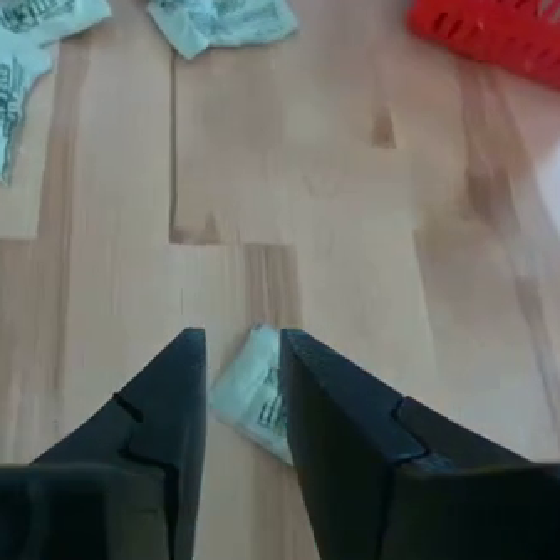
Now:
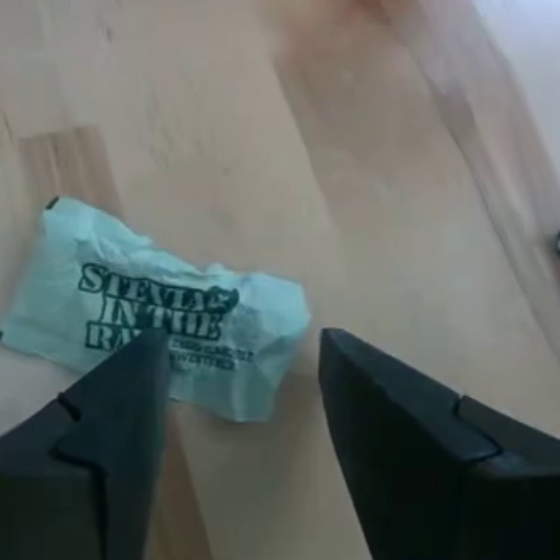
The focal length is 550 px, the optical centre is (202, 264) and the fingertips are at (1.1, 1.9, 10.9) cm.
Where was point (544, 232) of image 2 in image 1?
out of view
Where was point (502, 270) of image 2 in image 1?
[544, 414]
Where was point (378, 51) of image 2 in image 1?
[482, 241]
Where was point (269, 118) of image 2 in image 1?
[404, 271]
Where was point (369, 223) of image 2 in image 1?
[459, 359]
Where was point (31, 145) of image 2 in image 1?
[251, 249]
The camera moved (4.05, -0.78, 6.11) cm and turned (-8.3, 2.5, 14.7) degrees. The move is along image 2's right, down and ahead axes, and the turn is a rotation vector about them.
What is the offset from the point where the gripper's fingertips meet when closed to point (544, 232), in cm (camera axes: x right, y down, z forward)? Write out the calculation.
In image 1: out of view, so can't triangulate
Depth ≈ 12.4 cm
Right of the camera = (x − centre x) × depth ÷ focal length = (544 − 202) × 12.4 ÷ 550 = 7.7 cm
Down from the camera = (y − centre y) × depth ÷ focal length = (232 − 264) × 12.4 ÷ 550 = -0.7 cm
Offset = (right, down, depth) − fingertips = (7.7, -0.7, 12.4) − (1.1, 1.9, 10.9) = (6.6, -2.6, 1.5) cm
Between the fingers? no
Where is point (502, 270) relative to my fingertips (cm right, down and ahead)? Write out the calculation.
In image 1: (544, 414)
Lens distortion: small
With the camera's turn undone = (544, 414) rotated by (8.3, -2.5, -14.7) degrees = (522, 245)
Disparity in y = 245 − 270 = -25 px
Pixels from centre = 245 − 264 = -19 px
Depth = (focal length × move down − pixels from centre × move ahead) ÷ disparity = (550 × (-0.78) − (-19) × 6.11) ÷ (-25) = (-429 − (-116.09)) ÷ (-25) = -312.91 ÷ (-25) = 12.5 cm
Right of the camera = (x − centre x) × depth ÷ focal length = (502 − 202) × 12.5 ÷ 550 = 6.8 cm
Down from the camera = (y − centre y) × depth ÷ focal length = (270 − 264) × 12.5 ÷ 550 = 0.1 cm
Offset = (right, down, depth) − fingertips = (6.8, 0.1, 12.5) − (1.1, 1.9, 10.9) = (5.7, -1.8, 1.6) cm
Between the fingers? no
